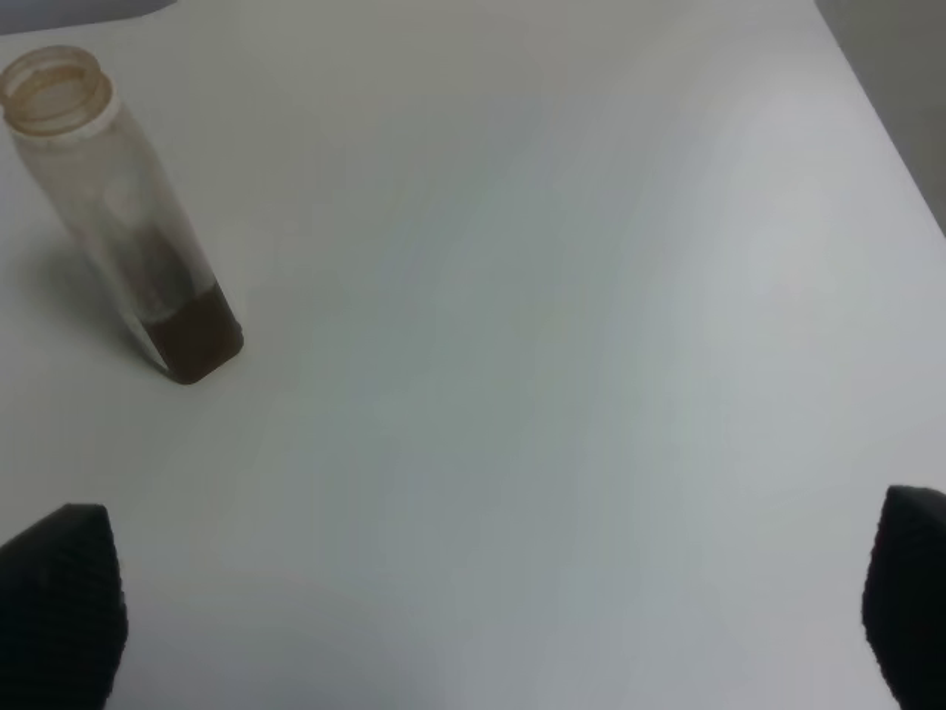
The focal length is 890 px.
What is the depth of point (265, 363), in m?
0.42
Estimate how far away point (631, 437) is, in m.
0.38
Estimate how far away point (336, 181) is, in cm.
49.6
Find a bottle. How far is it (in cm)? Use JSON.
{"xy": [90, 156], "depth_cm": 30.9}
